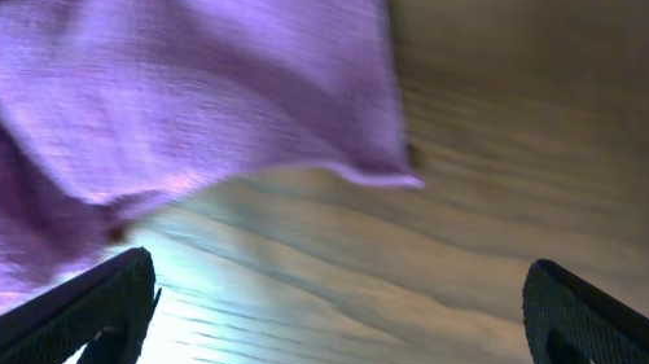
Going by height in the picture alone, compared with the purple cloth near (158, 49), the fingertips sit lower.
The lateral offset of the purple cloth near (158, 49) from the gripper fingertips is 6.8 centimetres left.
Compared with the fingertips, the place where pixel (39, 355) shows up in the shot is lower.
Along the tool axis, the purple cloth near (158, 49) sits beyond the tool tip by 8.5 centimetres.
